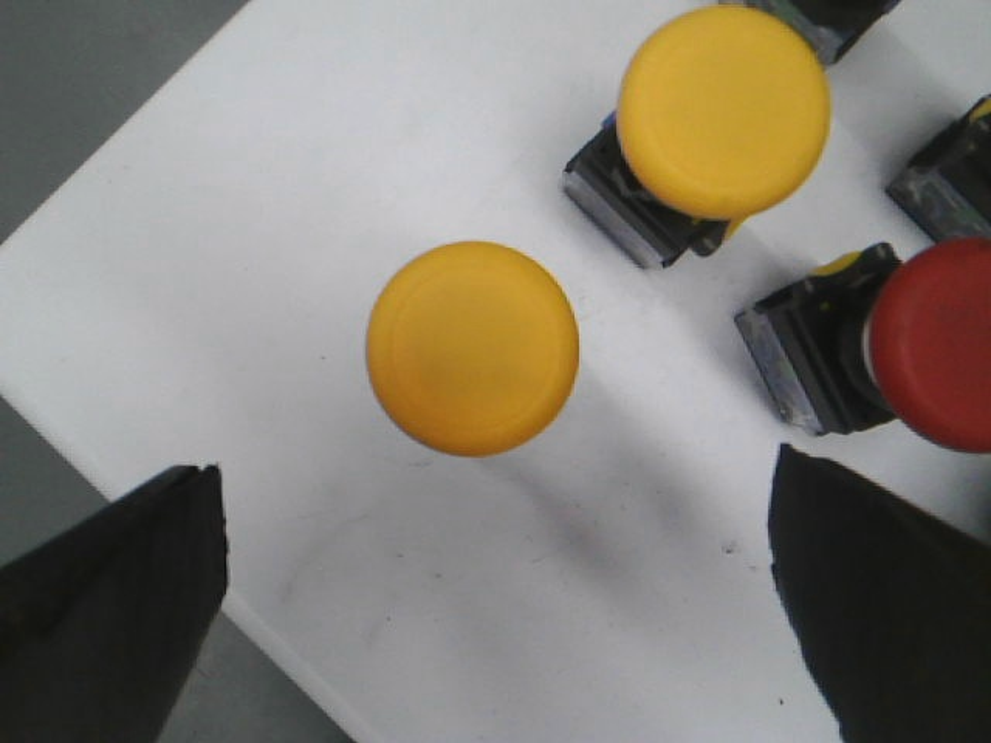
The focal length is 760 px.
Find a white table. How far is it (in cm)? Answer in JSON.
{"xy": [279, 200], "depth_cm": 20.7}
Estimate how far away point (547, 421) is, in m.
0.14
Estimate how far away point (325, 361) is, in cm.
20.5
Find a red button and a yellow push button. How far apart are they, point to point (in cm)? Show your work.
Red button: pixel (929, 342), depth ≈ 13.5 cm
Yellow push button: pixel (471, 345), depth ≈ 13.5 cm
Offset in the image plane ≈ 8.1 cm
Depth offset = 13.5 - 13.5 = 0.0 cm
Total distance = √(offset in the image plane² + depth offset²) = √(8.1² + 0.0²) = 8.1 cm
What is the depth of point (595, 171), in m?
0.18
